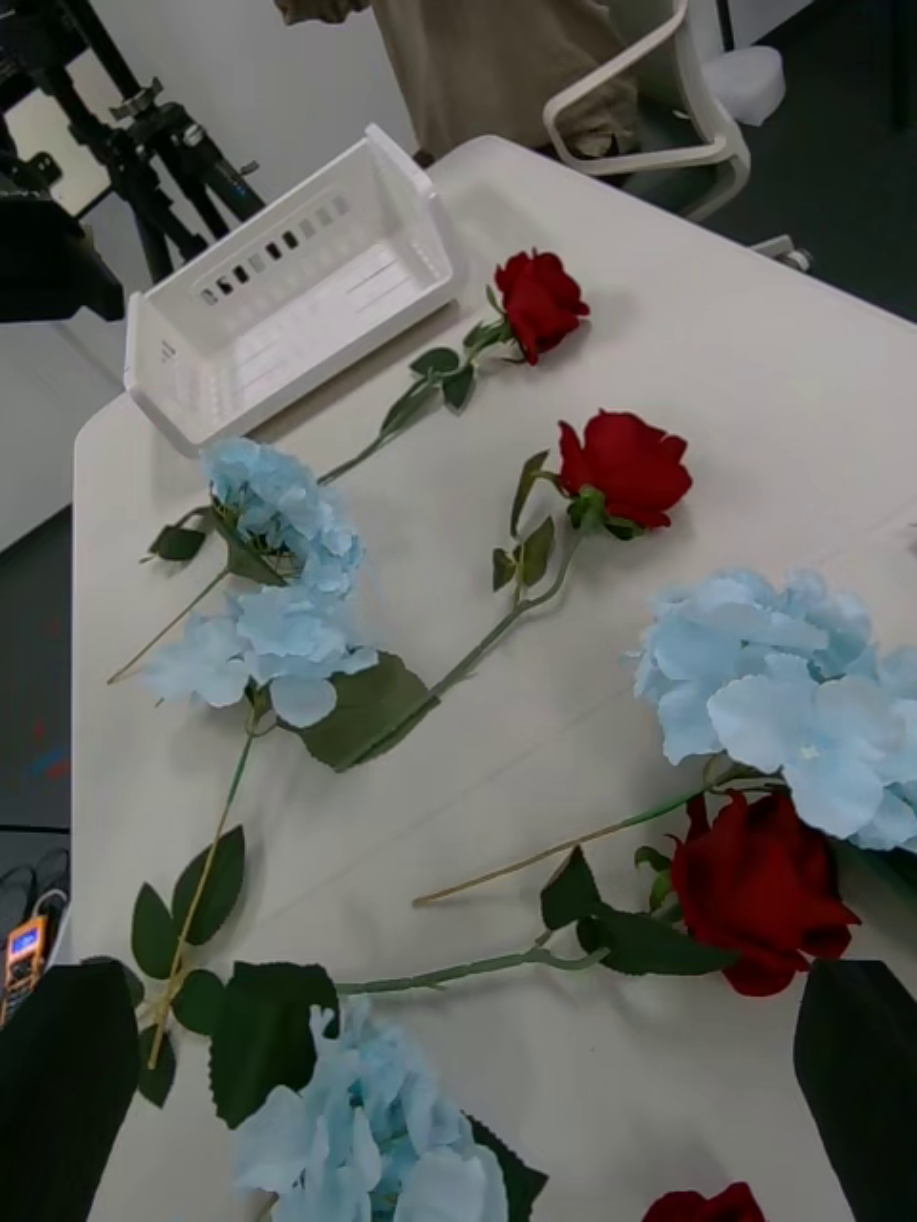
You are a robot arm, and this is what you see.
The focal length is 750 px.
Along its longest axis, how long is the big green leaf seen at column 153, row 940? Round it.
roughly 5 cm
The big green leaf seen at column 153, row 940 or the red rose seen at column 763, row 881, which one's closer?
the red rose
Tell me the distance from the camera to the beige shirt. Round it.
roughly 116 cm
